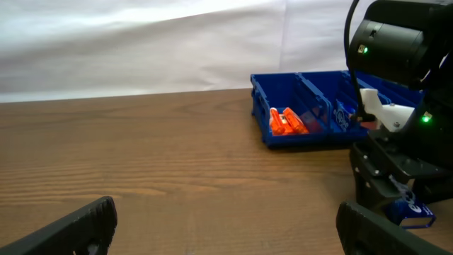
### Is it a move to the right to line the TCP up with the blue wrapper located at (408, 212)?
yes

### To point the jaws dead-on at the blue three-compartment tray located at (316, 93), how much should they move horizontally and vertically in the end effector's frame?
Move 14.1 centimetres right and 4.7 centimetres down.

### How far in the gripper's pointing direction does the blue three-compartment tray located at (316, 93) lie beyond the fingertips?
Approximately 31.4 centimetres.

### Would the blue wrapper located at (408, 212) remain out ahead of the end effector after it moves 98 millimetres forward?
yes

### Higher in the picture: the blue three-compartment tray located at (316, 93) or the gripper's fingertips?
In the picture, the blue three-compartment tray located at (316, 93) appears higher than the gripper's fingertips.

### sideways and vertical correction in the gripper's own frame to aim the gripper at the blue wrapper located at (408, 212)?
Shift 20.1 centimetres right and 12.4 centimetres down.

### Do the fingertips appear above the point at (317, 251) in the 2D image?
Yes.

